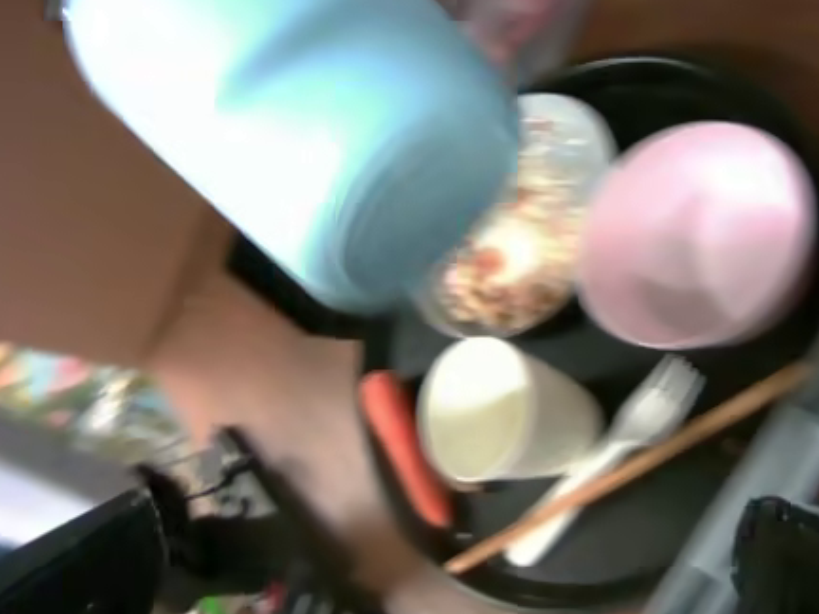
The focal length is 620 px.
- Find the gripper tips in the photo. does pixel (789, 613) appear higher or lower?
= lower
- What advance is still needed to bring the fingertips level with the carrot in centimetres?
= 31.6
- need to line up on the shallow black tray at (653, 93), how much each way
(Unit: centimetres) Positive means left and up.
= (-13.0, 2.7)
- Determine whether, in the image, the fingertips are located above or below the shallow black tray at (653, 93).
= below
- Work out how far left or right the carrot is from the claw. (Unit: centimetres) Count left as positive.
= 5.0
